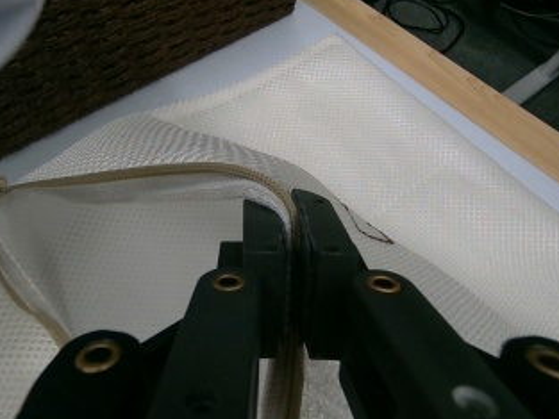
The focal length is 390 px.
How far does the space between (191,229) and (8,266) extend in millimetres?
106

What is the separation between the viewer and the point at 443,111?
33.9cm

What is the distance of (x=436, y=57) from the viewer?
1.262 ft

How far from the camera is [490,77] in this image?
1390mm

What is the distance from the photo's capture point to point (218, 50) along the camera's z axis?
0.328 meters

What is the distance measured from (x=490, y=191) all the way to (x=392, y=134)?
81 mm

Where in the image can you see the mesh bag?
(140,186)

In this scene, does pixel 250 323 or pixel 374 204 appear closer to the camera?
pixel 250 323

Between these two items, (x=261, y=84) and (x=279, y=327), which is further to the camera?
(x=261, y=84)

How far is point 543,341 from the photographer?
64 mm

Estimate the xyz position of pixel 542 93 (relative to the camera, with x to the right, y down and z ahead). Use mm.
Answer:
(893, -397, 1389)

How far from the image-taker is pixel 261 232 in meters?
0.091

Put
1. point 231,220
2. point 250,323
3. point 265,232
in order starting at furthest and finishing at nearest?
point 231,220 → point 265,232 → point 250,323

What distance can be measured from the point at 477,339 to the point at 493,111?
222 millimetres

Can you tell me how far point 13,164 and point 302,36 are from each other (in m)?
0.259

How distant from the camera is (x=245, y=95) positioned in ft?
1.007

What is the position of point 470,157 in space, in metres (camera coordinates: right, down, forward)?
(0.143, -0.039, 0.304)

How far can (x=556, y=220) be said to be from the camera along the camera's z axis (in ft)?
0.949
